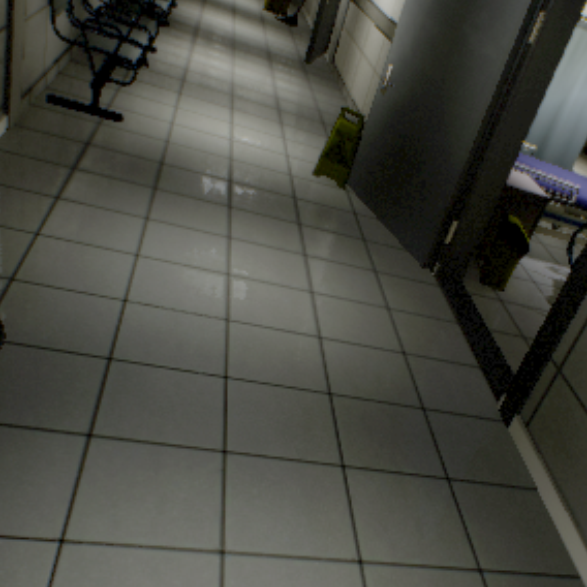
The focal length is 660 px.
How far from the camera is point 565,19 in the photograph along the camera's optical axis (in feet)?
13.0

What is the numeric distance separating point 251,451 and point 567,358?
5.02ft

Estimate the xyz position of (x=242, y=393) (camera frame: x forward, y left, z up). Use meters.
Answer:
(3.03, 0.21, -0.47)

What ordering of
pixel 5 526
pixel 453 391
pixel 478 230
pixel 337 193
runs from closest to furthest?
pixel 5 526 → pixel 453 391 → pixel 478 230 → pixel 337 193

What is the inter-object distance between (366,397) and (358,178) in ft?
9.55

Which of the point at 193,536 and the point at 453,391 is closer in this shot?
the point at 193,536

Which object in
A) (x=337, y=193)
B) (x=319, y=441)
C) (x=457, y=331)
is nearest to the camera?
(x=319, y=441)

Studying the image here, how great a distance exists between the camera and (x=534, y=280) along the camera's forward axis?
210 inches

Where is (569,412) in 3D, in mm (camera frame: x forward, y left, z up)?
(2862, -1280, -555)

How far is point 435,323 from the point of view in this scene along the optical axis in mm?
4152

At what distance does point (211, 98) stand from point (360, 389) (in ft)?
15.3

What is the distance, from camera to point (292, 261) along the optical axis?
14.3 feet

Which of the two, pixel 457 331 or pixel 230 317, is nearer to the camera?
pixel 230 317

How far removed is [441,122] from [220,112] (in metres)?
2.74

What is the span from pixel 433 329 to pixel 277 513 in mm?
1969

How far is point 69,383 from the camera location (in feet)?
9.25

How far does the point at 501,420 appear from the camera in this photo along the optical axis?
11.1 feet

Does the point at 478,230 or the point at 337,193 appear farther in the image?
the point at 337,193

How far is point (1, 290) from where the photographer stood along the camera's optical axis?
3270mm

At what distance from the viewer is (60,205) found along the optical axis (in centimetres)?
417

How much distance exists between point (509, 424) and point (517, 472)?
0.35 metres

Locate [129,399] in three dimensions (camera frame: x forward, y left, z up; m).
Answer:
(2.82, 0.65, -0.46)

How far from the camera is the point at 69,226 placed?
3.98 m
